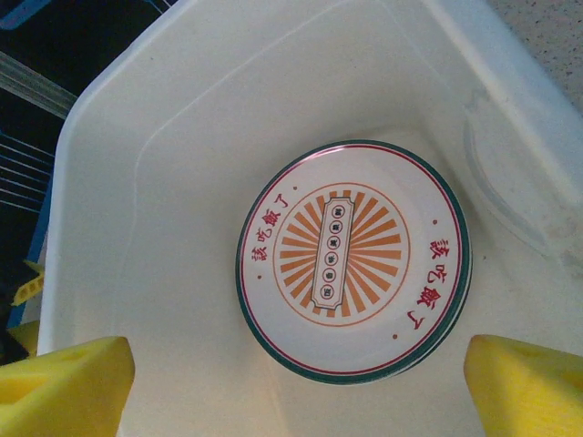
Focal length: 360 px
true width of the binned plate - 178 mm.
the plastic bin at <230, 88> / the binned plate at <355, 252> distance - 148 mm.
